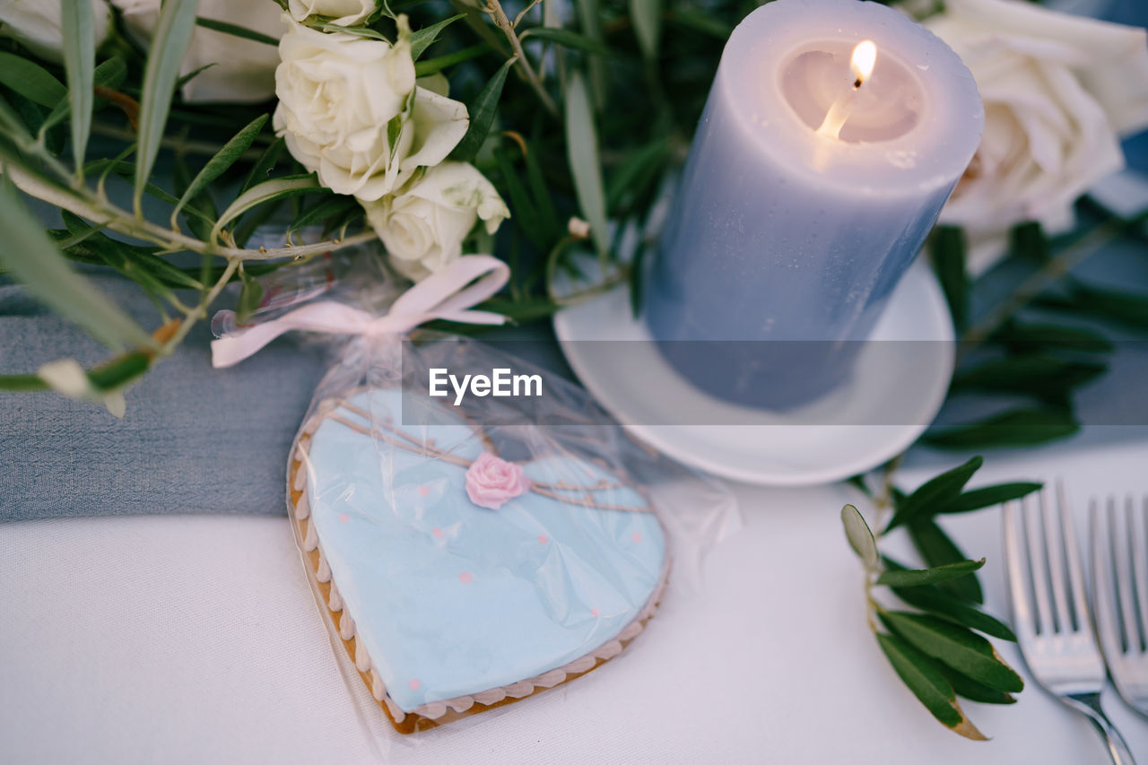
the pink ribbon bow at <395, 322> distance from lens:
23.5 cm.
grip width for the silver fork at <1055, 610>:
2.0 cm.
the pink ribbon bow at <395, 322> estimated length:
7.7 cm.
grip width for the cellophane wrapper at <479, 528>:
9.1 cm.
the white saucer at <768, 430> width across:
10.4 cm.
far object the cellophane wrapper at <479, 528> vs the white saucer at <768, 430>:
The white saucer.
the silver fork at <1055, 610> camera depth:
24.2 cm.
